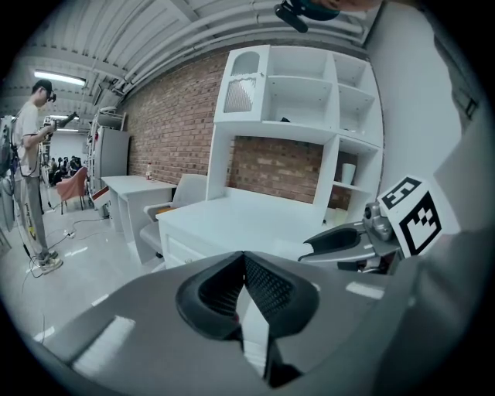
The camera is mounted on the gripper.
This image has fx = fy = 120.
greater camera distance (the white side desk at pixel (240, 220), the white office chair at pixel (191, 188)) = The white office chair.
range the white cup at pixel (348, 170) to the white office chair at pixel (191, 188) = 1245 millimetres.
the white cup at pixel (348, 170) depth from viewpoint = 533 millimetres.
